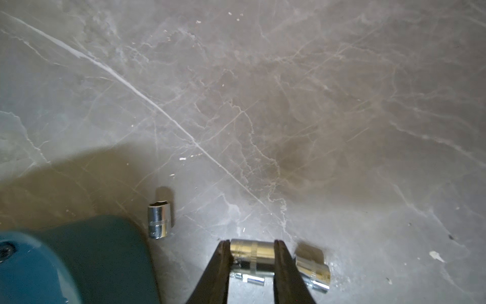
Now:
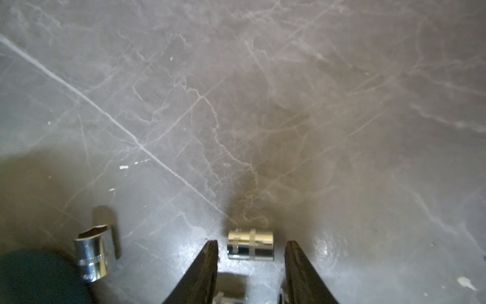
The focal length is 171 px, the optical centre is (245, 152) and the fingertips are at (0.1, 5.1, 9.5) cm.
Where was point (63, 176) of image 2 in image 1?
[137, 164]
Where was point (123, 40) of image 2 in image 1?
[191, 72]
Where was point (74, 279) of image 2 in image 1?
[140, 240]
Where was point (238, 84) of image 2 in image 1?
[268, 104]
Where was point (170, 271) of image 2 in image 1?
[210, 238]
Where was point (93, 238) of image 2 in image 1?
[159, 207]
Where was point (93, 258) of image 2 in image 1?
[158, 221]
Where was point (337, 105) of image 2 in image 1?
[337, 120]
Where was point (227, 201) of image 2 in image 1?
[256, 186]
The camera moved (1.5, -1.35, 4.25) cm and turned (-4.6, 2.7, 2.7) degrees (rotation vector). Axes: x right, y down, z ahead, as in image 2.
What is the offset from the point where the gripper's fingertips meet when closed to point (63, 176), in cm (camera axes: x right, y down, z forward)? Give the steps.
Match in image 1: (137, 164)
Lens distortion: small
Without the rotation = (137, 164) rotated by (4.6, -2.7, -2.7) degrees = (126, 156)
Shift in x = 126 - 63 = 63 px
Pixels from centre = 126 - 245 = -119 px
Depth = (focal length × move right - pixels from centre × move ahead) / shift = (171 × 1.5 - (-119) × 4.25) / 63 = (256.5 - (-505.75)) / 63 = 762.25 / 63 = 12.1 cm
Right of the camera ≈ -13.0 cm
Down from the camera ≈ 1.6 cm
From the fingertips = (right, down, depth) - fingertips = (-13.0, 1.6, 12.1) - (0.1, 5.1, 9.5) = (-13.1, -3.5, 2.6) cm
Between the fingers? no
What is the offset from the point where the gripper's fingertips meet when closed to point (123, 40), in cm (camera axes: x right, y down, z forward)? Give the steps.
Match in image 1: (191, 72)
Lens distortion: small
Without the rotation = (191, 72) rotated by (4.6, -2.7, -2.7) degrees = (175, 56)
Shift in x = 175 - 123 = 52 px
Pixels from centre = 175 - 245 = -70 px
Depth = (focal length × move right - pixels from centre × move ahead) / shift = (171 × 1.5 - (-70) × 4.25) / 52 = (256.5 - (-297.5)) / 52 = 554 / 52 = 10.7 cm
Right of the camera ≈ -7.7 cm
Down from the camera ≈ -6.5 cm
From the fingertips = (right, down, depth) - fingertips = (-7.7, -6.5, 10.7) - (0.1, 5.1, 9.5) = (-7.8, -11.6, 1.2) cm
Between the fingers? no
